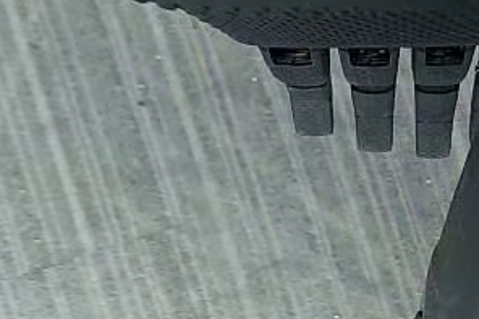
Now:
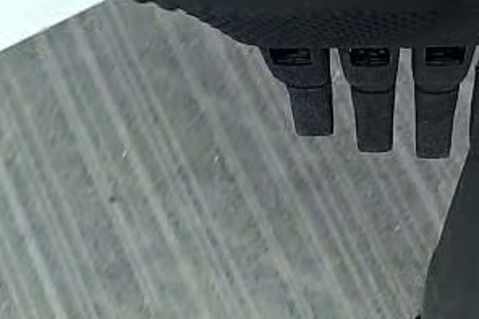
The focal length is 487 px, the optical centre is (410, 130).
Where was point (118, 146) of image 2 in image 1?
[152, 48]
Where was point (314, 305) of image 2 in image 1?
[335, 243]
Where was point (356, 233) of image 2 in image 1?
[389, 179]
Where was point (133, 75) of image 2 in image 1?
out of view
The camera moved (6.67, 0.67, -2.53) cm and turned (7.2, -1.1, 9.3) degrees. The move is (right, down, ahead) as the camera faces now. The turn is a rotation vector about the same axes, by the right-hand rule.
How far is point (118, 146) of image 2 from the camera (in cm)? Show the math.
Same point in image 1: (152, 48)
Lens distortion: small
Without the rotation = (152, 48) rotated by (-7.2, 1.1, -9.3) degrees = (161, 151)
Disparity in x = 161 - 118 = 43 px
Pixels from centre = 161 - 410 = -249 px
Depth = (focal length × move right - pixels from centre × move ahead) / disparity = (487 × 6.67 - (-249) × (-2.53)) / 43 = (3248.29 - 629.97) / 43 = 2618.32 / 43 = 60.9 cm
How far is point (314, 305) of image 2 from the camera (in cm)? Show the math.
Same point in image 1: (335, 243)
Lens distortion: small
Without the rotation = (335, 243) rotated by (-7.2, 1.1, -9.3) degrees = (367, 320)
Disparity in x = 367 - 314 = 53 px
Pixels from centre = 367 - 410 = -43 px
Depth = (focal length × move right - pixels from centre × move ahead) / disparity = (487 × 6.67 - (-43) × (-2.53)) / 53 = (3248.29 - 108.79) / 53 = 3139.5 / 53 = 59.2 cm
